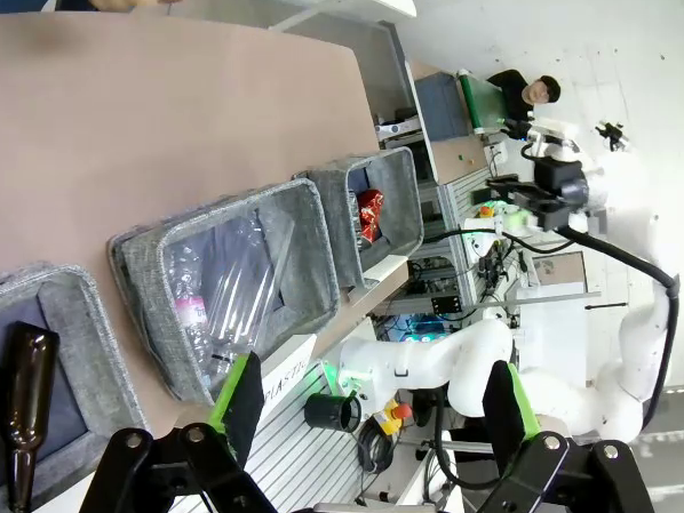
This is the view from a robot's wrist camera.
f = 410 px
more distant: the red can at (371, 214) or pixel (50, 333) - The red can at (371, 214).
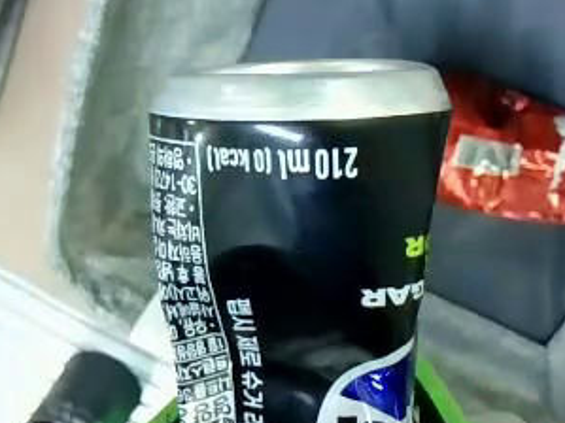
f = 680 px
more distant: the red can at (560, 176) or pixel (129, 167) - Pixel (129, 167).
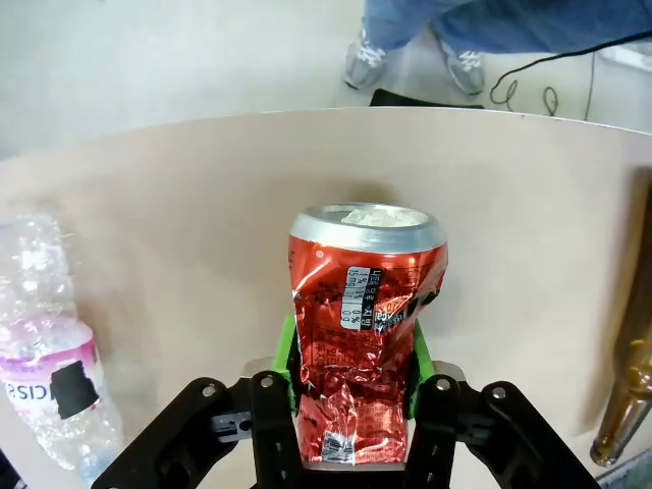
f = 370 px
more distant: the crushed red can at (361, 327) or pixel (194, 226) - Pixel (194, 226).
